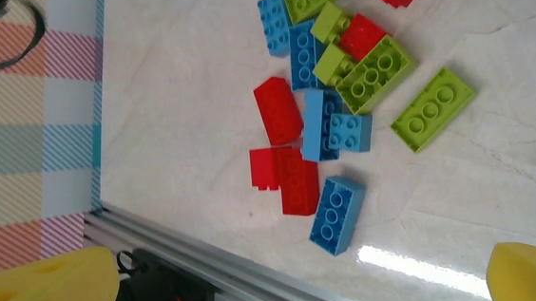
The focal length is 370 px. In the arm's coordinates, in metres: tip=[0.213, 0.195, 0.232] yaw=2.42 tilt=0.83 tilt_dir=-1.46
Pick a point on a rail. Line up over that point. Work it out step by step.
Rail: pixel (281, 298)
Going straight down, the gripper lands at: (495, 184)
Error right in the image ~ -0.215 m
Error up in the image ~ -0.134 m
Image right, in the arm's axes = (cos(yaw), sin(yaw)) = (cos(2.42), sin(2.42)) = (-0.751, 0.661)
Image up, in the arm's axes = (-sin(yaw), cos(yaw)) = (-0.661, -0.751)
Move = error right * image right + error up * image up = -0.215 * (-0.751, 0.661) + (-0.134) * (-0.661, -0.751) = (0.250, -0.041) m
Goal = tip + move = (0.213, 0.195) + (0.250, -0.041) = (0.463, 0.154) m
Length of the move = sqrt(0.250**2 + (-0.041)**2) = 0.253 m
Lined up before moving (within 0.02 m)? 0.253 >= 0.02, so no
